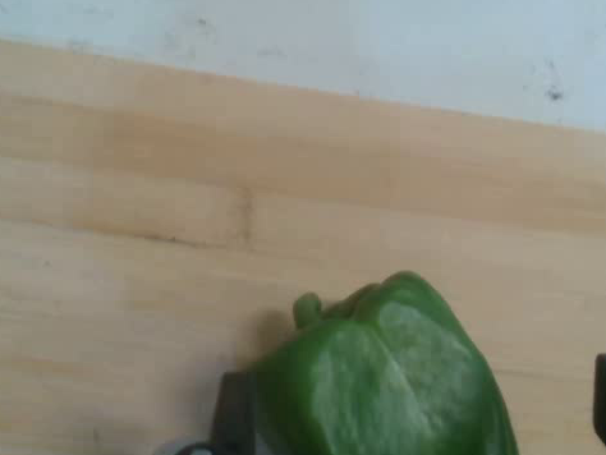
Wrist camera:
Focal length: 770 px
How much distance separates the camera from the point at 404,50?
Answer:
That's 32.2 cm.
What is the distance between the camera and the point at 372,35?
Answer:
The camera is 32.2 cm from the point at 372,35.
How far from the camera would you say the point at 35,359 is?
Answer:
Close to 25.7 cm.
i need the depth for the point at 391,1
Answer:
The depth is 32.8 cm.
